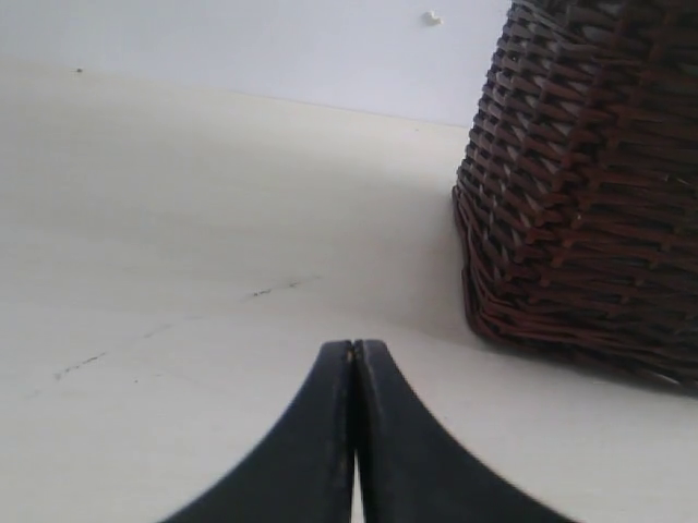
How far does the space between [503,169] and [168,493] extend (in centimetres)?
29.7

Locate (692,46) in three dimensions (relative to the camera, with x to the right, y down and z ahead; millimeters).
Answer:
(176, -98, 277)

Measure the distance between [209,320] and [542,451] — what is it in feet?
0.716

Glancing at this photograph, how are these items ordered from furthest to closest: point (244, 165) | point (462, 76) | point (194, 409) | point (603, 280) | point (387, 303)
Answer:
point (462, 76), point (244, 165), point (387, 303), point (603, 280), point (194, 409)

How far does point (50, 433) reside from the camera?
10.70 inches

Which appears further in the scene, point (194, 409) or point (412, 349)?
point (412, 349)

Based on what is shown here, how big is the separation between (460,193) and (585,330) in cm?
19.2

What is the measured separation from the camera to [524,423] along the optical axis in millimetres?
330

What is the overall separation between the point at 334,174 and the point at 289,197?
0.232 ft

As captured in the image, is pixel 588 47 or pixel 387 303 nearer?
pixel 588 47

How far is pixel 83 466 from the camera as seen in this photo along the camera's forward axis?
0.261m

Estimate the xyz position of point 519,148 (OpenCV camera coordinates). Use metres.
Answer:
(0.117, -0.060, 0.365)

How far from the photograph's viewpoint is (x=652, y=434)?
0.336 meters

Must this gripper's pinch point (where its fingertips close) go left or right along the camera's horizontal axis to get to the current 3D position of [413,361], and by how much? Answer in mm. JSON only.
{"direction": "right", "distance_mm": 43}

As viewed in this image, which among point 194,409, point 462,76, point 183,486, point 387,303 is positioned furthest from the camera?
point 462,76

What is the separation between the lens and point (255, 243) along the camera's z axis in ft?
1.407

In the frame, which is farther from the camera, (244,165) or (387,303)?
(244,165)

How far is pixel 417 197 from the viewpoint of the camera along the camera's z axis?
541 mm

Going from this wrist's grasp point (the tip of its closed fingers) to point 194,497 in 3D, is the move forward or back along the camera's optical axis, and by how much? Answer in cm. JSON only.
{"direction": "forward", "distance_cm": 13.9}

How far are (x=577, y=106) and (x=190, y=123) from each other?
0.404 metres

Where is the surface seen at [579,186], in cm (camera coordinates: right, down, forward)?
(13.9, -3.0, 32.2)

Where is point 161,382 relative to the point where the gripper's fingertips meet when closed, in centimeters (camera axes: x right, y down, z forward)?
(-10.7, 5.1, 18.7)

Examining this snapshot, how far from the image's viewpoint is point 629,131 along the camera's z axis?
0.990 ft

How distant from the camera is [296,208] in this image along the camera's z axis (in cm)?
48.2

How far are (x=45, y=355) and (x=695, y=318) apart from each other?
0.409 metres

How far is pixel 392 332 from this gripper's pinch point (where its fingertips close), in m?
0.258

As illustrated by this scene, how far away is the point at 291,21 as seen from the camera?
0.630 meters
